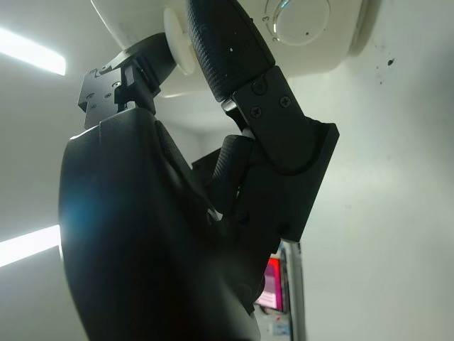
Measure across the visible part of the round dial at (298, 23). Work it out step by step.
Real size ≈ 2.9 cm
Edges: (273, 23), (327, 23)
Size in the image = 327 - 273 = 54 px
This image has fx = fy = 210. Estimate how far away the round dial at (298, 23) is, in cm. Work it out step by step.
Distance from the camera = focal length × real size / size in the image = 210 × 2.9 / 54 = 11.3 cm
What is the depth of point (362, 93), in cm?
15.2
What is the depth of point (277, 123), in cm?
7.1
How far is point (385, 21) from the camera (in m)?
0.11
